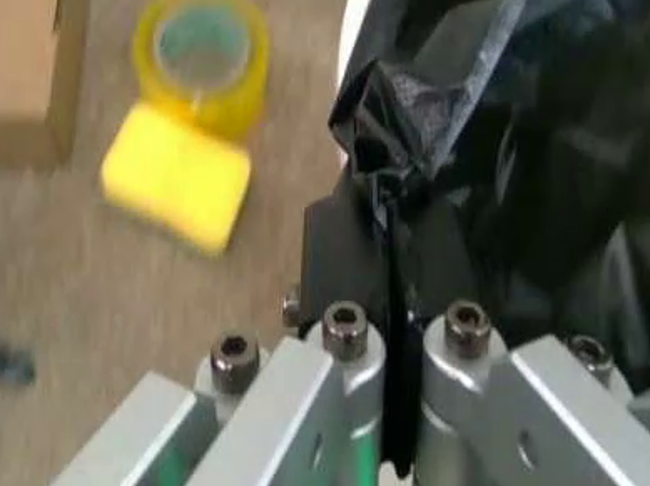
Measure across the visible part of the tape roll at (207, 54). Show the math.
Physical size ≈ 12.2 cm
Edges: (137, 26), (266, 78)
Size in the image = √((266 − 137)² + (78 − 26)²) = 139 px
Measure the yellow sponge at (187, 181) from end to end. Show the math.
Physical size ≈ 11.4 cm
Edges: (111, 144), (240, 208)
Size in the image = √((240 − 111)² + (208 − 144)²) = 144 px
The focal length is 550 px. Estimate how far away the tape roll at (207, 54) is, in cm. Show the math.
Depth = focal length × physical size ÷ size in the image = 550 × 12.2 ÷ 139 = 48.3 cm
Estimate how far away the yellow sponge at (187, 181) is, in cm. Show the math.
Depth = focal length × physical size ÷ size in the image = 550 × 11.4 ÷ 144 = 43.5 cm
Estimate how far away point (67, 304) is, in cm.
41.7
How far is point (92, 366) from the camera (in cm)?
40.2
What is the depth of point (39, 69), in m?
0.433
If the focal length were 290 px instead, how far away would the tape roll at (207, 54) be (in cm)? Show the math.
Depth = focal length × physical size ÷ size in the image = 290 × 12.2 ÷ 139 = 25.5 cm
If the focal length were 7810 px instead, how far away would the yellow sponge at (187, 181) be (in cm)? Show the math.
Depth = focal length × physical size ÷ size in the image = 7810 × 11.4 ÷ 144 = 618.3 cm
